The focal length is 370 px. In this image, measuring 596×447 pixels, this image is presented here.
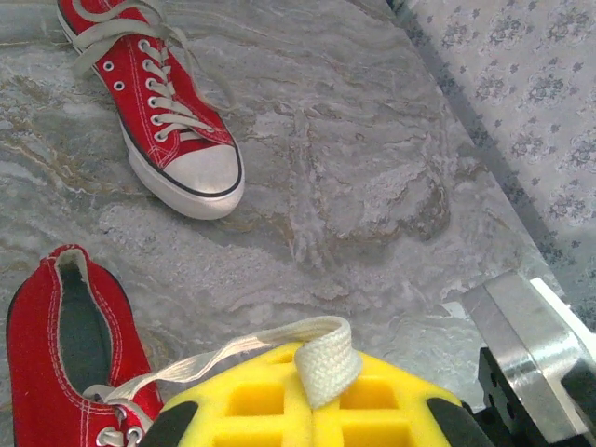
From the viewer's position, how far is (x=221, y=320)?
29.3 cm

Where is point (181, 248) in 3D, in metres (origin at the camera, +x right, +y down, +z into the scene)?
(-0.100, 0.020, 0.301)

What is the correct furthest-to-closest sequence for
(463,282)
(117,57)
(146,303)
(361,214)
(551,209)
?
(551,209) > (463,282) > (361,214) > (117,57) > (146,303)

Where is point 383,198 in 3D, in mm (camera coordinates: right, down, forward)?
(96, -30, 434)

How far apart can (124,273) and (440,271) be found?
33.6 centimetres

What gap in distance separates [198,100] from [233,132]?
0.187 ft

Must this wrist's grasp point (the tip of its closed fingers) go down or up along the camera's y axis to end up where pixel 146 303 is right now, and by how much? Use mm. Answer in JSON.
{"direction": "down", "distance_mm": 24}

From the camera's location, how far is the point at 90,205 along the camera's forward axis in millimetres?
282

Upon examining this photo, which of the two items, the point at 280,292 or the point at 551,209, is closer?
the point at 280,292

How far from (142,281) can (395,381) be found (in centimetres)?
25.1

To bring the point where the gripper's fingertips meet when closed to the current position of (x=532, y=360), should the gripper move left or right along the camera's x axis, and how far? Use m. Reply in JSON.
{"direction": "right", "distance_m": 0.065}

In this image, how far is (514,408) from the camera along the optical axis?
0.478ft

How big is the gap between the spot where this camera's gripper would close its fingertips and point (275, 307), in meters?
0.23

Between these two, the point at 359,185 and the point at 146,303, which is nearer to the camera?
the point at 146,303

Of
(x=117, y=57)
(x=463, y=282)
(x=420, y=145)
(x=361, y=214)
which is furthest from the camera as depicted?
(x=420, y=145)

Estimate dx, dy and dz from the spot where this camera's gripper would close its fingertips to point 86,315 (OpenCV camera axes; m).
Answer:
(-0.124, 0.017, 0.112)

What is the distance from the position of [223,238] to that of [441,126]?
15.93 inches

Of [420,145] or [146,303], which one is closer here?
[146,303]

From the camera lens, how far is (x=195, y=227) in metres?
0.31

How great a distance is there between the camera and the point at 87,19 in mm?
284

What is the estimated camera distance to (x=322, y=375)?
0.214 feet

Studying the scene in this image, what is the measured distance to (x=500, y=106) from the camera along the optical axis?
61.3 cm

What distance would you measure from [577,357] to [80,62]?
0.36m

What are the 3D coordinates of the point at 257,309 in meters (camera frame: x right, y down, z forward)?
(-0.038, 0.072, 0.310)

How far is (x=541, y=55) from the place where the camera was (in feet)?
1.79

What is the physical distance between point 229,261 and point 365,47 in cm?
41.1

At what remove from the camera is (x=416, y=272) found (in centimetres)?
41.1
